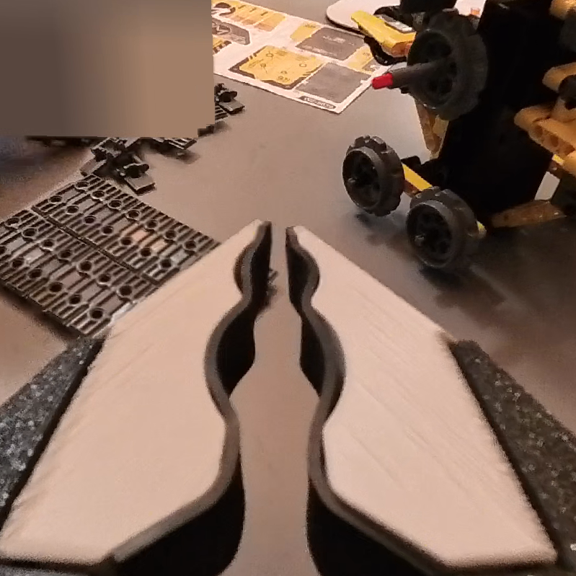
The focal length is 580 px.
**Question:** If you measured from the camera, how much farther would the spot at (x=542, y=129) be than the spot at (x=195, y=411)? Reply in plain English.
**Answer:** It's 147 mm deeper.

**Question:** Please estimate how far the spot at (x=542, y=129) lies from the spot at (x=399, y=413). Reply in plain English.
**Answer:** Just about 188 mm.

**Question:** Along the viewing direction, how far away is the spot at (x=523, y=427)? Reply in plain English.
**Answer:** 80 mm from the camera.

